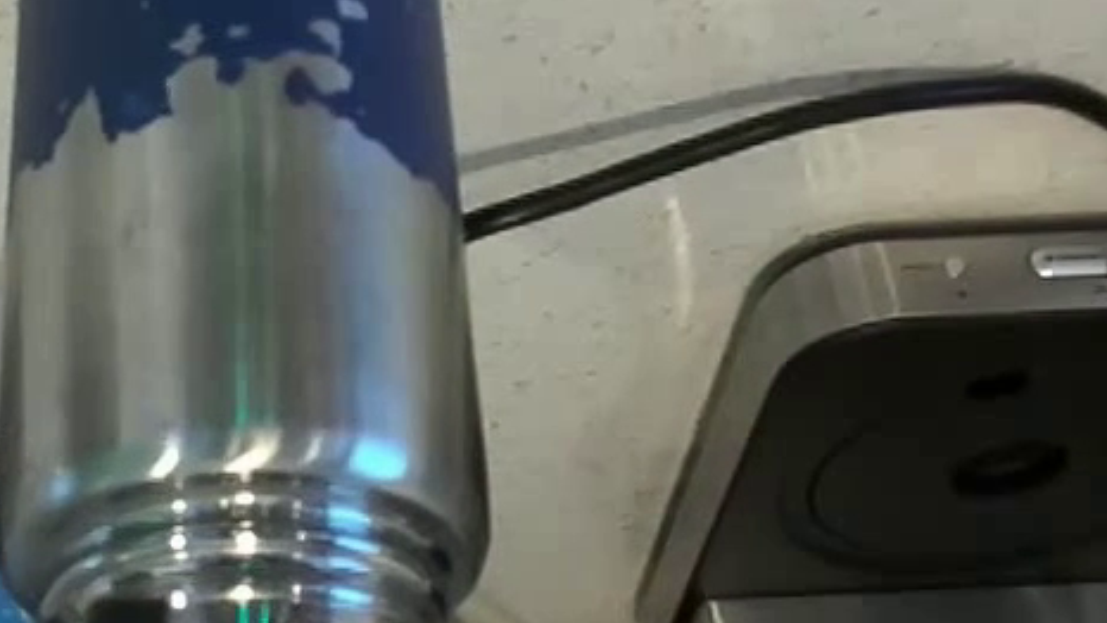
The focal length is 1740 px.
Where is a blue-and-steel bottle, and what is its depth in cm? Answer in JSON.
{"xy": [245, 198], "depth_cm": 24.0}
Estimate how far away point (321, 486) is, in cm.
22.9
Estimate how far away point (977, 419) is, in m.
0.516
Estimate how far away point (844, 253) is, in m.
0.480
